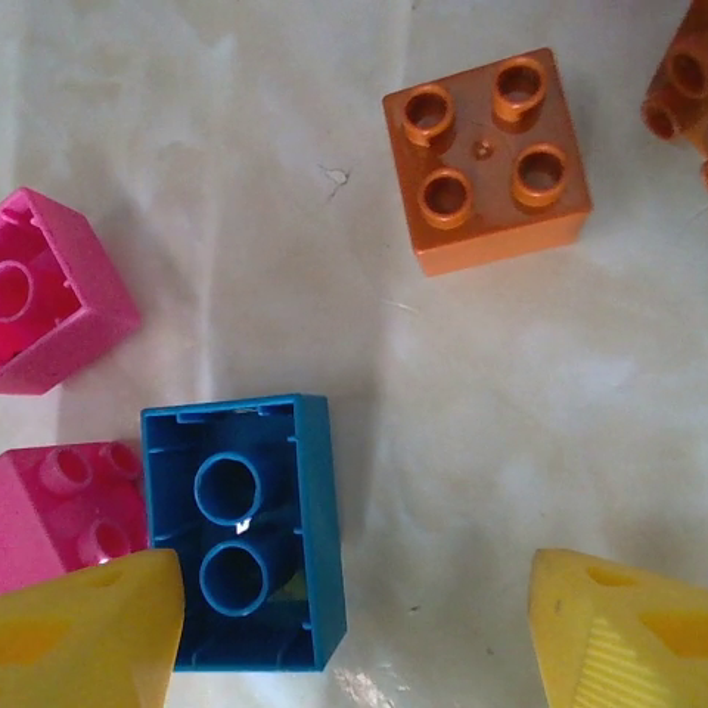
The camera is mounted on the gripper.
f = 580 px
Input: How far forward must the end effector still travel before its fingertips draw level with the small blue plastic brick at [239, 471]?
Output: 26 millimeters
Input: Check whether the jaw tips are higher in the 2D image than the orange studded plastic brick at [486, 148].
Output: no
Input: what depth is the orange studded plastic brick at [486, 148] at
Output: 102 millimeters
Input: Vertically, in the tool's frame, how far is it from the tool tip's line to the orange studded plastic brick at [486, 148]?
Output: up: 62 millimeters
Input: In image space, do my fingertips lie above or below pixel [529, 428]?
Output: below
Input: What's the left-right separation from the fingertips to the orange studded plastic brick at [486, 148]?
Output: right: 23 millimeters
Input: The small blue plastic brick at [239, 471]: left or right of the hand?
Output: left
